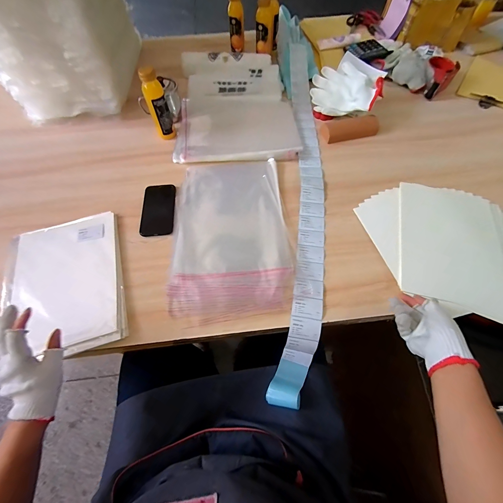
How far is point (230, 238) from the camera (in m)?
0.581
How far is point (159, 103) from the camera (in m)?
0.660
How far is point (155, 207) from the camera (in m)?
0.630
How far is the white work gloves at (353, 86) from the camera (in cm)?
75.9
